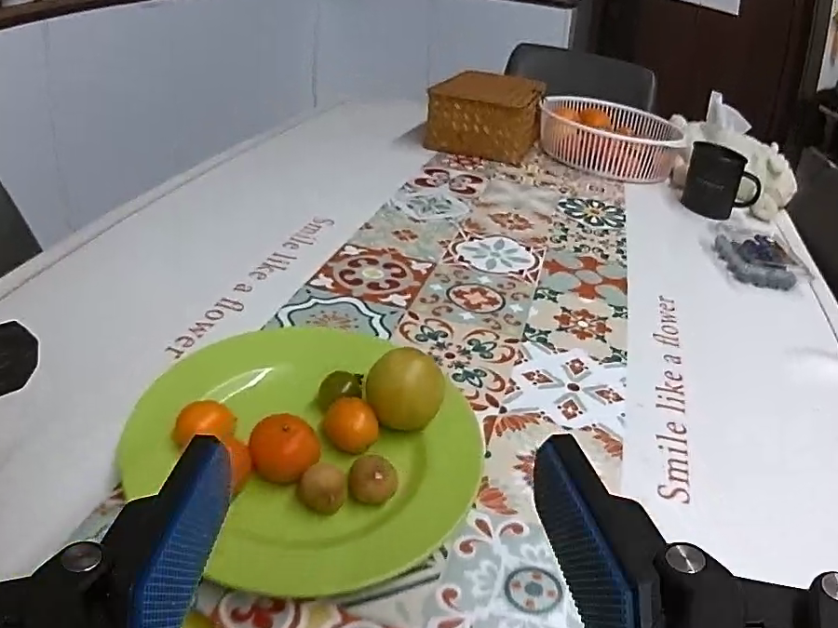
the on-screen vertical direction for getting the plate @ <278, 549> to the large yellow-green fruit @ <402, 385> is up
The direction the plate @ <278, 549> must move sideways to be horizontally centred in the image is right.
